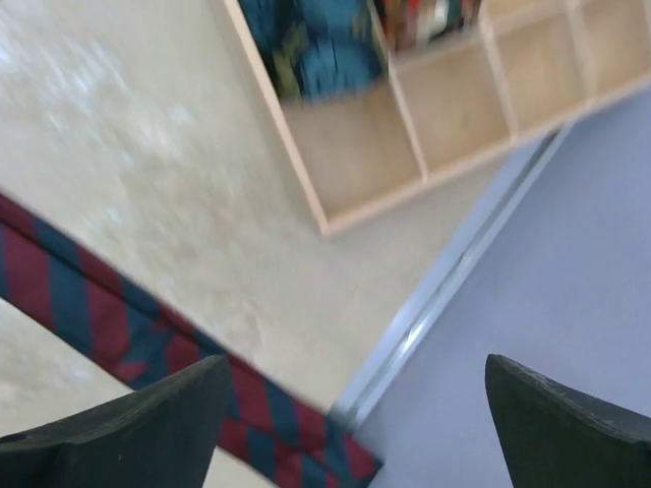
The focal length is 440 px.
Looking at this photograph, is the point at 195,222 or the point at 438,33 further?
the point at 195,222

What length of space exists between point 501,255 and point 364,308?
134 mm

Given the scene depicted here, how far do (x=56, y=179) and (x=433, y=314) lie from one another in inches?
11.54

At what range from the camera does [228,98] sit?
0.301m

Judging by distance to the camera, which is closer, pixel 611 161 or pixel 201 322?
pixel 201 322

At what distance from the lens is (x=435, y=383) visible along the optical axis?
0.357 m

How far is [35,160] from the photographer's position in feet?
0.910

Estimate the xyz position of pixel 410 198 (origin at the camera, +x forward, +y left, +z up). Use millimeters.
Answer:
(350, -68, 36)

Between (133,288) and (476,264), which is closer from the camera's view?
(133,288)

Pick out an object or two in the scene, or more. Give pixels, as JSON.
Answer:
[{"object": "tie", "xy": [44, 285]}]

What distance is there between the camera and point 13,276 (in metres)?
0.277

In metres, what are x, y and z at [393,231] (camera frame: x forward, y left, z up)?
(0.350, -0.055, 0.010)

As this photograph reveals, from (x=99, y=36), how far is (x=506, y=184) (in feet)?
1.054

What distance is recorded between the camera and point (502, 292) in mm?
354

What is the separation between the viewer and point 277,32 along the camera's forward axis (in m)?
0.244

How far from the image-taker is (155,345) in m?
0.308

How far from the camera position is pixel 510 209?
39.1cm

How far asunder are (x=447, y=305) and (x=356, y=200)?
132 millimetres
